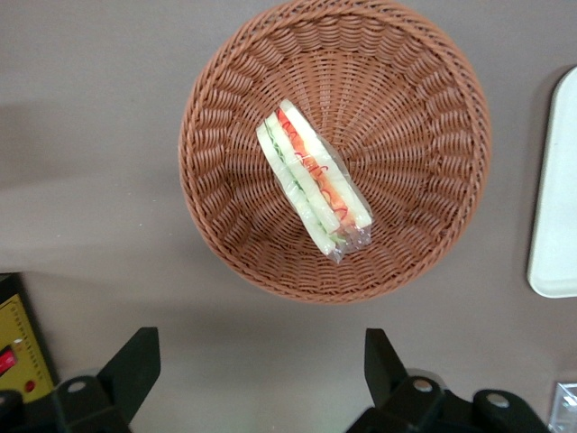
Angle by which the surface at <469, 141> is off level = 67 degrees
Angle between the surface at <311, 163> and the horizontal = 43 degrees
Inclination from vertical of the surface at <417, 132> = 86 degrees
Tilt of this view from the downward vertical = 19 degrees
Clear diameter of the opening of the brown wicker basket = 0.273 m
